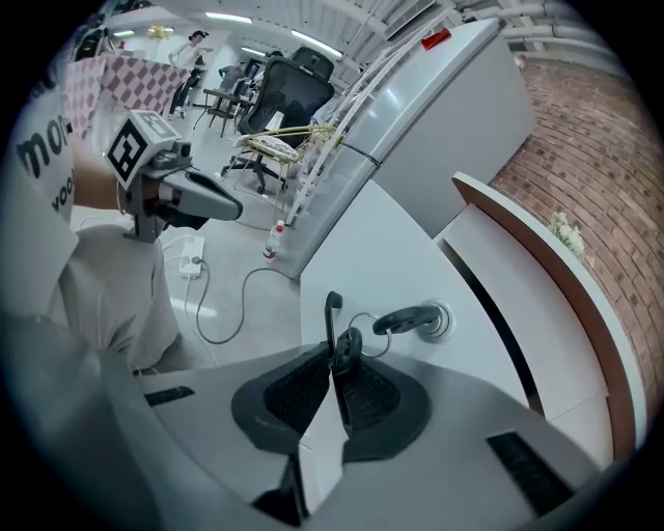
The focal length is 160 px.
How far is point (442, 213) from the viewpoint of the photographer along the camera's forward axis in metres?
0.626

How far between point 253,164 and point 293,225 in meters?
0.800

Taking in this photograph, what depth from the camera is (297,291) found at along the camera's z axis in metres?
0.811

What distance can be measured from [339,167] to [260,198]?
886mm

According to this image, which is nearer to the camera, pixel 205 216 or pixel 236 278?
pixel 205 216

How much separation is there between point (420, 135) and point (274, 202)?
120.7 centimetres

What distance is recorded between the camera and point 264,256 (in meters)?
0.840

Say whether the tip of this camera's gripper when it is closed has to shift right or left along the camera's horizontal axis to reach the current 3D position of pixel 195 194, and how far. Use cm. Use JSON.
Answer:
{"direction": "left", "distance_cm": 14.8}

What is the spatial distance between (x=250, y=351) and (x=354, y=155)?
2.771ft

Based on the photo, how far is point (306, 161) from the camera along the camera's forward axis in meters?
1.798

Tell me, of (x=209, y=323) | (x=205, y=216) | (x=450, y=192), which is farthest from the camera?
(x=450, y=192)

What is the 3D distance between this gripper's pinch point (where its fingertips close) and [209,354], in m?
0.587

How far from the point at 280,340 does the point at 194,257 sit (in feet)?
1.740

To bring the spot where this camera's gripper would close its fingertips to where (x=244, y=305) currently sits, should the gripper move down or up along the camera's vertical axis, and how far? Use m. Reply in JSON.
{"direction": "down", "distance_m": 0.116}

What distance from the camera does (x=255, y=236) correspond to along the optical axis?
0.898 m

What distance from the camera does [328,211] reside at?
572mm

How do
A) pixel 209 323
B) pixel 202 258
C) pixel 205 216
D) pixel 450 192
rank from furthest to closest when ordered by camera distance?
pixel 202 258 > pixel 450 192 > pixel 209 323 > pixel 205 216

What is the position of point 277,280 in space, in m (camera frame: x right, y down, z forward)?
(-0.298, 0.075, 0.789)

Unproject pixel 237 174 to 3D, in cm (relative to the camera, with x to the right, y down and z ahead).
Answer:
(-93.9, -88.6, 123.9)

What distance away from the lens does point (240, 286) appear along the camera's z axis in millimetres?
648

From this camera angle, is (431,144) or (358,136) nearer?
(431,144)

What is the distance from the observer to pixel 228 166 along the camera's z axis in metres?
1.066

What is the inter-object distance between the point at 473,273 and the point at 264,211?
1275 mm

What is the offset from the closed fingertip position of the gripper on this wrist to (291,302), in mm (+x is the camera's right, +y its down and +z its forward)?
(-208, 127, 643)

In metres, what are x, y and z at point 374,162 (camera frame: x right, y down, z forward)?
(0.128, -0.337, 0.442)

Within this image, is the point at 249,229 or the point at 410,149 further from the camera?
the point at 249,229

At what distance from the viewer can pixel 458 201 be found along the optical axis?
1.911 feet
